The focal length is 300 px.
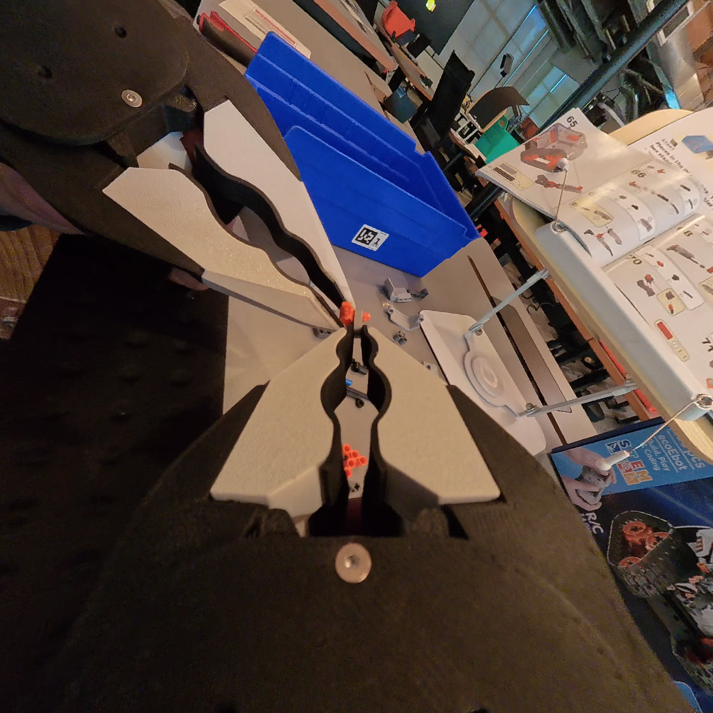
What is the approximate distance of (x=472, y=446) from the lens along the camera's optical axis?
0.075 metres

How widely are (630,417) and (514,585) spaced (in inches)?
178.77

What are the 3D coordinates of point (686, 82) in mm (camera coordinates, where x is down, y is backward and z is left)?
(-3963, -4334, -4786)

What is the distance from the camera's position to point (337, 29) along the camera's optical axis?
4.450 ft

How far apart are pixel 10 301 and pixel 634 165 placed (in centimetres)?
108.6

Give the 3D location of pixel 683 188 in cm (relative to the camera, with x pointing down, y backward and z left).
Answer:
(-15.8, -28.2, -30.8)

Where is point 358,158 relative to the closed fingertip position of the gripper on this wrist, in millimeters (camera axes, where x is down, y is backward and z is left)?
(-301, -324, -3)

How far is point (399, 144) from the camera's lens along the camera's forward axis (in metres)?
0.479

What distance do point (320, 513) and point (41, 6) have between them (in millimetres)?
254

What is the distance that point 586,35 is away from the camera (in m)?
4.977

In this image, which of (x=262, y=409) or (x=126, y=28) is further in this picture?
(x=126, y=28)

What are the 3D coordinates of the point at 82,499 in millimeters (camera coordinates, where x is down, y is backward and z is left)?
(61, -128, 117)

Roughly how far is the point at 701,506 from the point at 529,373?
26.9cm

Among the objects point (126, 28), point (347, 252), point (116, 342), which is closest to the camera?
point (126, 28)

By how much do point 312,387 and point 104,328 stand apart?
0.149 meters

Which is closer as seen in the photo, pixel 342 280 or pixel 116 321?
pixel 342 280

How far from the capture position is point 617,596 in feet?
0.164

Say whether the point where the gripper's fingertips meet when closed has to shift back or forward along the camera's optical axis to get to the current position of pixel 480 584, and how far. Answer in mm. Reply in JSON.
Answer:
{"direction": "back", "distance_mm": 105}

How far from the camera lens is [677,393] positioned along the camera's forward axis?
0.825 ft

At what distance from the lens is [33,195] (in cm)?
12.5

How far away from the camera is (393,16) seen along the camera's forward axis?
4277 millimetres

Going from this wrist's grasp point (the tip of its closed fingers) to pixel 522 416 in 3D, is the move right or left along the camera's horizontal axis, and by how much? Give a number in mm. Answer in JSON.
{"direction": "right", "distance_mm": 228}

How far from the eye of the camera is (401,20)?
14.180 ft

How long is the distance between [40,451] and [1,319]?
831 millimetres

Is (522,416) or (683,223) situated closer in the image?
(683,223)

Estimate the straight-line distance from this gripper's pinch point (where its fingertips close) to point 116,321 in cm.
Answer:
14.0

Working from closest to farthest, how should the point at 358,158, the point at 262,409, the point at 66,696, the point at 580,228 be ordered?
1. the point at 66,696
2. the point at 262,409
3. the point at 580,228
4. the point at 358,158
